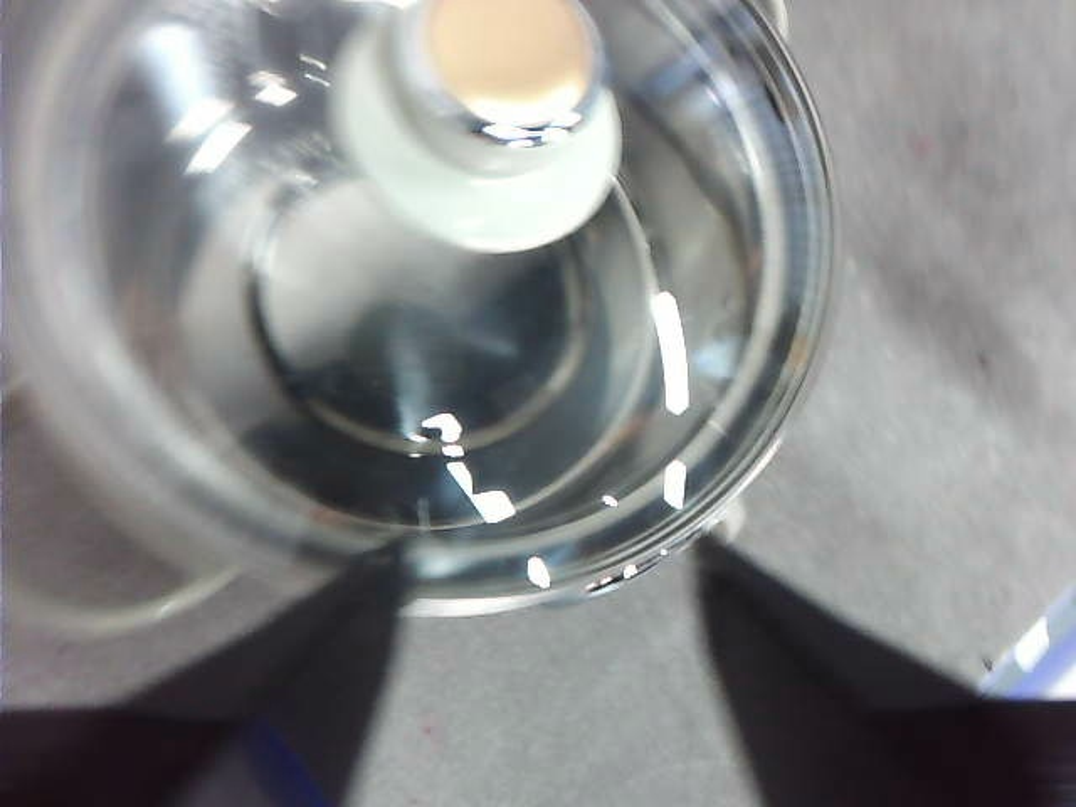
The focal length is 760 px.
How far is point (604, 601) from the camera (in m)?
0.34
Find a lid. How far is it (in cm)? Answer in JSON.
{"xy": [454, 278], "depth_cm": 35.0}
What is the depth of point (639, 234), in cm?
33.8
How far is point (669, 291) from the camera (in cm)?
32.1
